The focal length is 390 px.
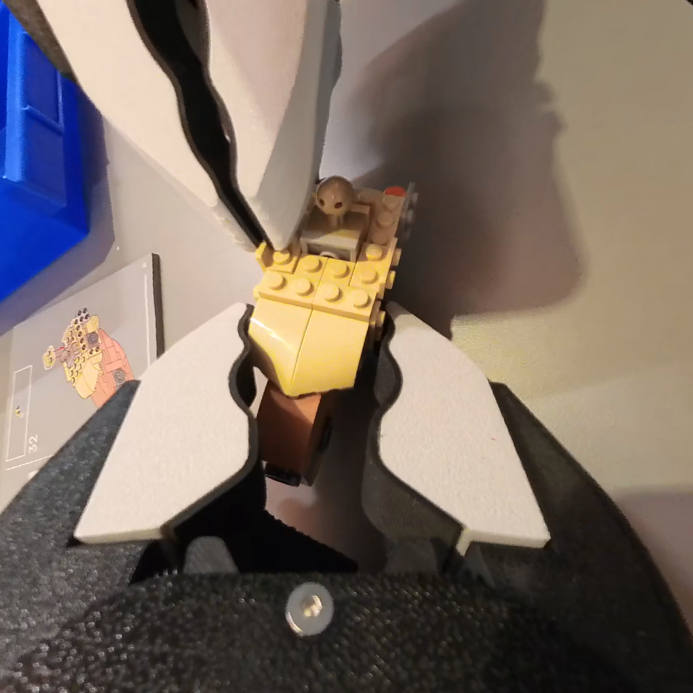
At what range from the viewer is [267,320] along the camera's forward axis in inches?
4.28

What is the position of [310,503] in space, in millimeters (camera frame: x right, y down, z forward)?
(-14, 58, 147)

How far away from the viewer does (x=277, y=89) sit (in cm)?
7.9

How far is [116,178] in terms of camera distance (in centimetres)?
24.5

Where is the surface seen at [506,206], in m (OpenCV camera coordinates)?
(0.056, -0.051, 0.146)

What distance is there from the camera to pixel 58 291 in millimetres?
241

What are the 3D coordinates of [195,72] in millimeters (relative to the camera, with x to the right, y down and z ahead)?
(-36, -64, 88)

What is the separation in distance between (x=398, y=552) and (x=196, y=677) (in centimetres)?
3.0

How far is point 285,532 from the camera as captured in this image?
0.14 meters

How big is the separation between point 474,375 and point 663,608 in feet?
0.16

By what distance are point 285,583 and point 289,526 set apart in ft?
0.33

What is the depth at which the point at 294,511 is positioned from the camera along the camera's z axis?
0.489 ft

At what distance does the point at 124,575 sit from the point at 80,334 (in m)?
0.21

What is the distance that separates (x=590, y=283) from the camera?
0.13 m

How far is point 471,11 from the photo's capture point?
0.17 metres

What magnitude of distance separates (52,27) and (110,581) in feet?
0.36

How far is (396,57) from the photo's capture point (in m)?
0.18
